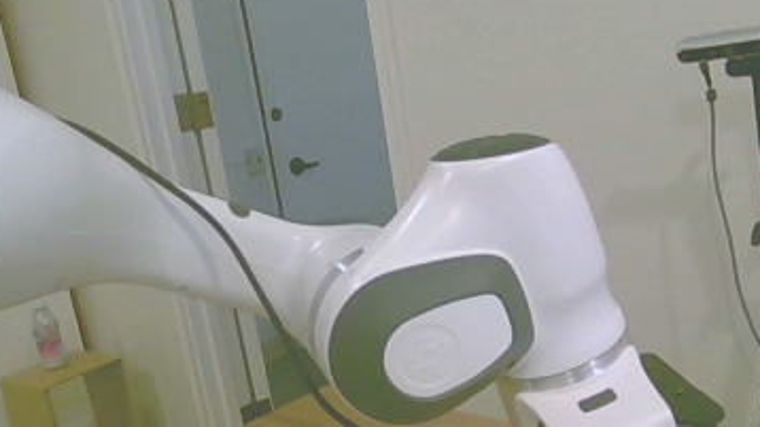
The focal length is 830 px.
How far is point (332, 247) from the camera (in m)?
0.505
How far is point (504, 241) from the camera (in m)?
0.442
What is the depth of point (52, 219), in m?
0.371
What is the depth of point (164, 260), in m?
0.480
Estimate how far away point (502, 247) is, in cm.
44.3
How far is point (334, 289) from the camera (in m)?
0.443
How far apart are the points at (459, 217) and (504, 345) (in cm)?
7.1
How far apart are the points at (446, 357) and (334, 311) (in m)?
0.063
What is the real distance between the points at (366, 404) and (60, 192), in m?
0.176
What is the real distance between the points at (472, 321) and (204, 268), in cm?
17.3
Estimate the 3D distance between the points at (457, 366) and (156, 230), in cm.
18.9
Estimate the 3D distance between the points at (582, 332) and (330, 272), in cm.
14.5
